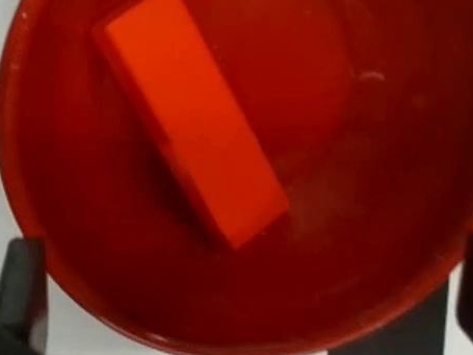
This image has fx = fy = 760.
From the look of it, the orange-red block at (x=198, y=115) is 244 mm from the camera.
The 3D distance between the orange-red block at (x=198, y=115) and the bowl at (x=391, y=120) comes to 65 mm.
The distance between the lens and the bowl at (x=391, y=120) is 263 mm.
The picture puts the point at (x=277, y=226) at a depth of 265 mm.
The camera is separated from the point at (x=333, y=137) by 273 mm.
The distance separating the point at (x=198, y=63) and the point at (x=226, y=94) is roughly 14 mm.
